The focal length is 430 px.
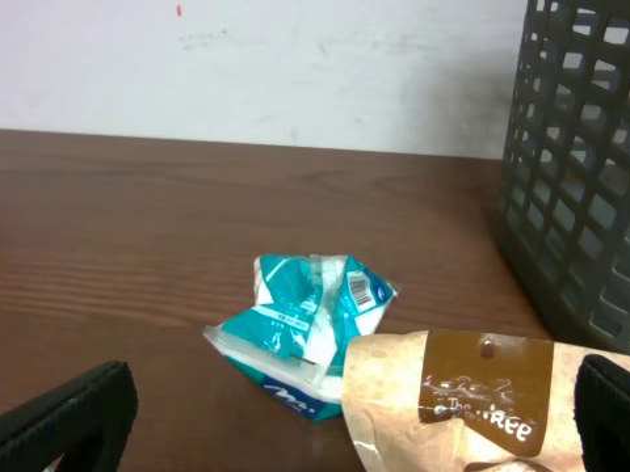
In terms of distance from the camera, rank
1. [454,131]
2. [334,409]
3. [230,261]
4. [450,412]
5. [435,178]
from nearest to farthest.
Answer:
[450,412]
[334,409]
[230,261]
[435,178]
[454,131]

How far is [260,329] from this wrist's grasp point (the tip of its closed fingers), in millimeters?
152

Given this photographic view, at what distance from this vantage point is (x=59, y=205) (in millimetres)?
467

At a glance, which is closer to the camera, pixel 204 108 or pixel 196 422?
pixel 196 422

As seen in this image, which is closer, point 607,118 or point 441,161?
point 607,118

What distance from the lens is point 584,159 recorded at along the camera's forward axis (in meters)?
0.271

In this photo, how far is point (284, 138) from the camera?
0.613m

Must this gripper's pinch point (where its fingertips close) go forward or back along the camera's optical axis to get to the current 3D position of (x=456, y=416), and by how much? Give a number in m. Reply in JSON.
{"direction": "forward", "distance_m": 0.127}

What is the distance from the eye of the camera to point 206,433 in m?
0.252

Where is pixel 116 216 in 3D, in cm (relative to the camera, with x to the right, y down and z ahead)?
(-20.5, -2.0, 44.9)

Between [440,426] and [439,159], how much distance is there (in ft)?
1.460

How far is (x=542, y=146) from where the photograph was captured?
0.310 meters

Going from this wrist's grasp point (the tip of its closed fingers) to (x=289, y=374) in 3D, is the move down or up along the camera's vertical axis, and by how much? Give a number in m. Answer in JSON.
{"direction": "down", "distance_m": 0.044}

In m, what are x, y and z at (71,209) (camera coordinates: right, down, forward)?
(-0.256, -0.028, 0.459)

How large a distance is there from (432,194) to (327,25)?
247 mm

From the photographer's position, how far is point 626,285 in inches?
9.09

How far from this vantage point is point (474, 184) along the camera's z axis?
530 mm

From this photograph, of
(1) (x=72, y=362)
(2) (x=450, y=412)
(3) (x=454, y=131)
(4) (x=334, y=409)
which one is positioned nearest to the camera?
(2) (x=450, y=412)

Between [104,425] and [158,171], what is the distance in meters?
0.495

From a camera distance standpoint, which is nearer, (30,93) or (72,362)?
(72,362)

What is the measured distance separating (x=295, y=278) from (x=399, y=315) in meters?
0.094

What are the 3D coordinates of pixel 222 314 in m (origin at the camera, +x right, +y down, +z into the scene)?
(-0.071, 0.061, 0.334)

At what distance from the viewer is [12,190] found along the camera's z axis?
488 millimetres

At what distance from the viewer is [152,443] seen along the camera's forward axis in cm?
24.4

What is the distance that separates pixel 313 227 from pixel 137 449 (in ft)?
1.172

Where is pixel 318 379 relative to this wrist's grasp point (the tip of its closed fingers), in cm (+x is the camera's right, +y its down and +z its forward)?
(-0.2, 4.7, 14.6)

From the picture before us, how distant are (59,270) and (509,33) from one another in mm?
552
